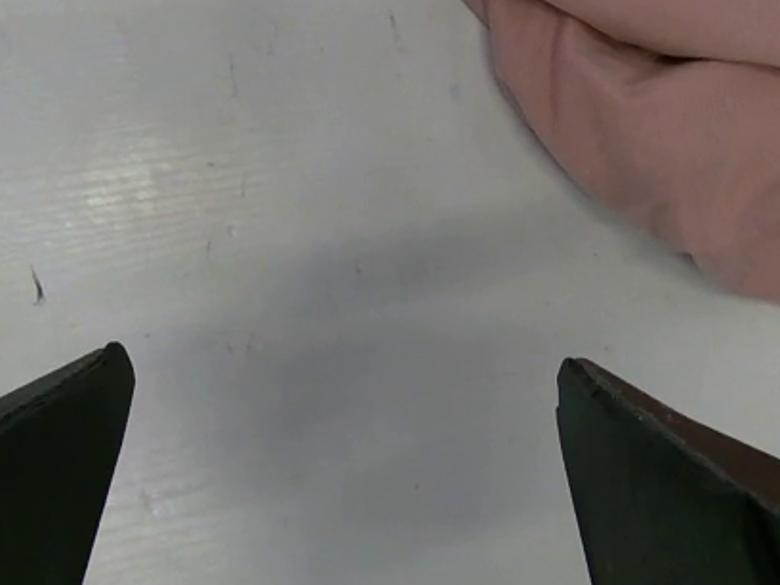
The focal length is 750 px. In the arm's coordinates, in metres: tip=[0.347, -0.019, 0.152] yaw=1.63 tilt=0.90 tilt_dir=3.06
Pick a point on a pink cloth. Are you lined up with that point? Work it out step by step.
Pink cloth: pixel (731, 12)
Where the gripper would land if lowered vertically: (294, 329)
Offset right in the image ≈ 0.151 m
Offset up in the image ≈ 0.116 m
Image right, in the arm's axes = (cos(yaw), sin(yaw)) = (cos(1.63), sin(1.63)) = (-0.059, 0.998)
Image up, in the arm's axes = (-sin(yaw), cos(yaw)) = (-0.998, -0.059)
Move = offset right × image right + offset up × image up = 0.151 × (-0.059, 0.998) + 0.116 × (-0.998, -0.059) = (-0.125, 0.144) m
Target = tip + move = (0.347, -0.019) + (-0.125, 0.144) = (0.222, 0.125) m
Distance to move = √((-0.125)² + 0.144²) = 0.191 m
Lined up (within 0.02 m)? 0.191 ≥ 0.02, so no
